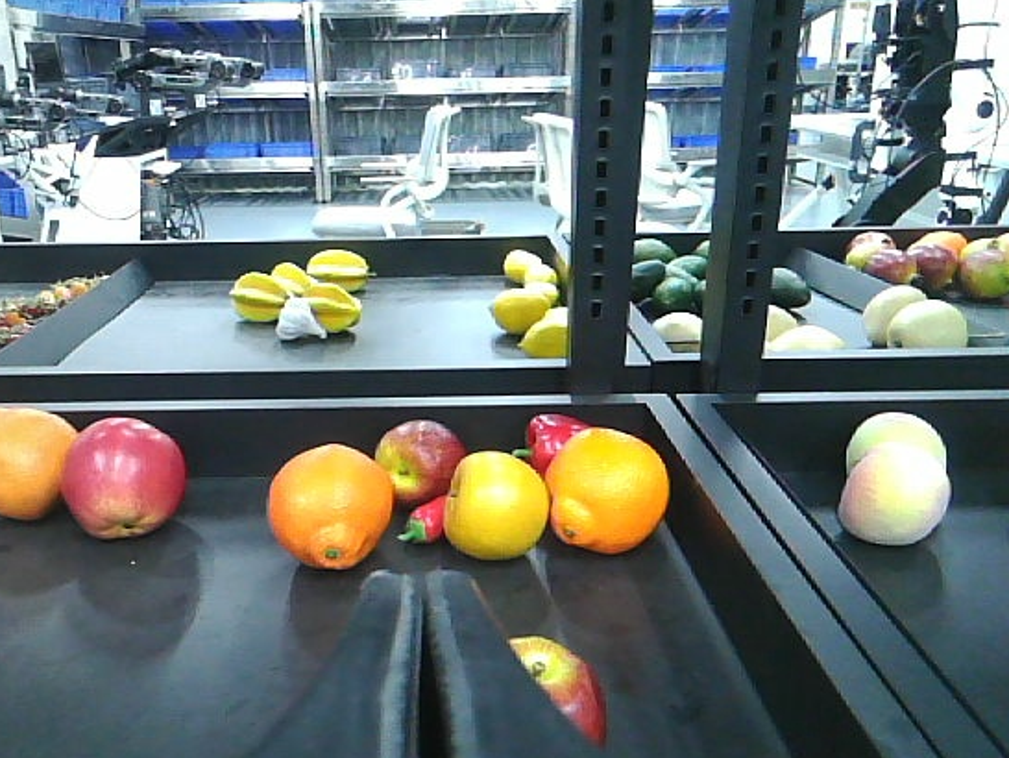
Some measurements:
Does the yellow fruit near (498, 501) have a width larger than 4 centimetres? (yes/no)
yes
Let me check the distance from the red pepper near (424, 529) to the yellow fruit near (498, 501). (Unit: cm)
7.9 centimetres
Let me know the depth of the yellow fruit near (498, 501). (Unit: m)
0.680 metres
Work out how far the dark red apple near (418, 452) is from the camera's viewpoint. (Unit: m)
0.763 metres
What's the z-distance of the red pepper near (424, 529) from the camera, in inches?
28.7 inches
